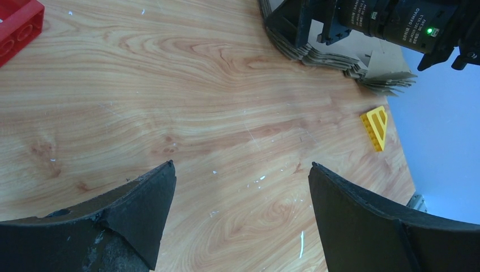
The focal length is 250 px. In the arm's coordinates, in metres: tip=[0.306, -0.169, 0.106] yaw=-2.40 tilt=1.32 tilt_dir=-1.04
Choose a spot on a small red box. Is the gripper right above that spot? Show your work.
Small red box: at (20, 11)
Going straight down, the gripper lands at: (173, 186)
Error right in the picture ≈ -0.126 m
Error up in the picture ≈ 0.087 m
Picture right, in the arm's axes = (cos(yaw), sin(yaw)) = (cos(-2.40), sin(-2.40)) = (-0.737, -0.675)
Picture up, in the arm's axes = (-sin(yaw), cos(yaw)) = (0.675, -0.737)
Move = error right × picture right + error up × picture up = -0.126 × (-0.737, -0.675) + 0.087 × (0.675, -0.737) = (0.152, 0.021) m
Target = tip + move = (0.306, -0.169) + (0.152, 0.021) = (0.458, -0.148) m
Length of the move = √(0.152² + 0.021²) = 0.153 m
Lined up (within 0.02 m)? 0.153 ≥ 0.02, so no
